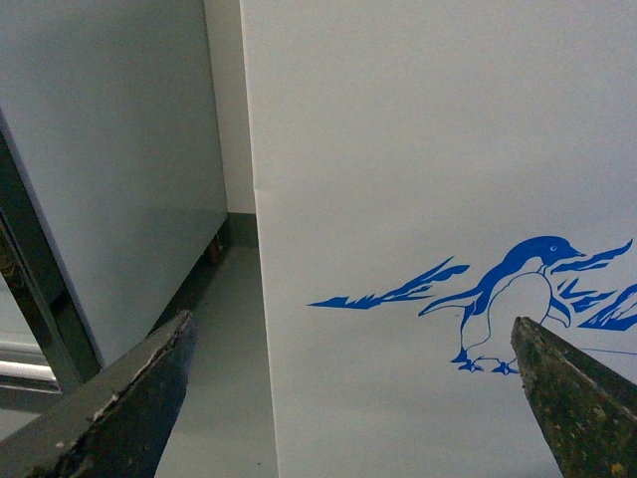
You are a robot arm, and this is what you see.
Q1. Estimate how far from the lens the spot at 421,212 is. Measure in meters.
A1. 0.26 m

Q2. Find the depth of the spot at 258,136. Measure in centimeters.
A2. 25 cm

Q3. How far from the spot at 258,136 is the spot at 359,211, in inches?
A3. 3 in

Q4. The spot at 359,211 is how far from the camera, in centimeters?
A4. 27 cm

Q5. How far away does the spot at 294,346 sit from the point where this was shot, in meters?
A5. 0.34 m

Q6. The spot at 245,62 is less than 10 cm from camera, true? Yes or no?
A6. No

